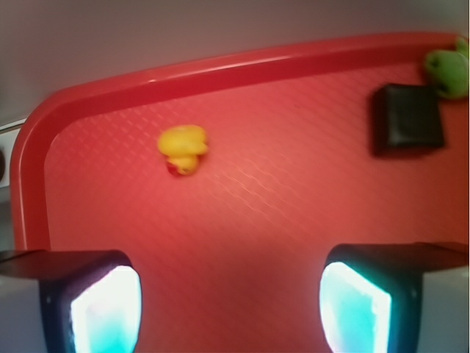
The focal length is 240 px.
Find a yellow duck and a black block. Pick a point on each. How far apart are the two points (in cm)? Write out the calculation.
Yellow duck: at (183, 148), depth ≈ 15.2 cm
Black block: at (407, 118), depth ≈ 14.9 cm
Offset across the image ≈ 14.7 cm
Depth offset = 15.2 - 14.9 = 0.3 cm
Straight-line distance = √(offset across the image² + depth offset²) = √(14.7² + 0.3²) = 14.7 cm
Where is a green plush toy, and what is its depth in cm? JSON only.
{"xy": [448, 70], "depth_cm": 15.5}
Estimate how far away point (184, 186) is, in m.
0.17
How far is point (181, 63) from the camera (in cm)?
16.9
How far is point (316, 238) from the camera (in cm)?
16.5
